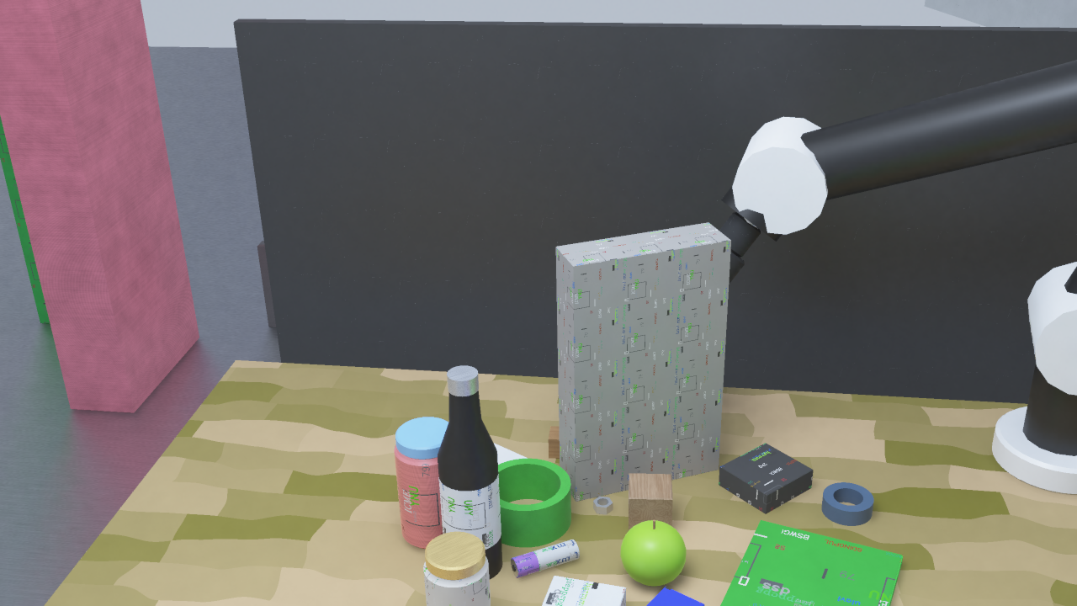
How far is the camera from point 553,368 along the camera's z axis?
1.753 metres

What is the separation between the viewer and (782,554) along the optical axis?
119.2 centimetres

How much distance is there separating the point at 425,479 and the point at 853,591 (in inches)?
17.44

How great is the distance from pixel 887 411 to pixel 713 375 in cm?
30.2

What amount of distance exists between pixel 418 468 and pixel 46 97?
157.9cm

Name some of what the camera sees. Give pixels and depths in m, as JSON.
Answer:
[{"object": "box", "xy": [766, 477], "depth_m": 1.288}]

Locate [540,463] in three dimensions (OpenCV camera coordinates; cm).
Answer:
(0.2, 17.9, 128.6)

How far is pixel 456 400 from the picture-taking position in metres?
1.102

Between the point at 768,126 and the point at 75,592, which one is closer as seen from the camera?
the point at 75,592

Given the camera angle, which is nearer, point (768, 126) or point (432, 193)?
point (768, 126)

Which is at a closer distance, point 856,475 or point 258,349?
point 856,475

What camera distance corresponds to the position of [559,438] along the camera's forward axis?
1.366 metres

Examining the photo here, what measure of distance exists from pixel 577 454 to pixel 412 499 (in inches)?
7.59

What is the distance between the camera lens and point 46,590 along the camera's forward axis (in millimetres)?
2128

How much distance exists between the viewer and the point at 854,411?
145.6cm

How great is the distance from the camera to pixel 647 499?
4.022 feet

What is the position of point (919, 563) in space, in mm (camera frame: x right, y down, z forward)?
(394, 270, 1192)

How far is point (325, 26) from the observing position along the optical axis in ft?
5.140
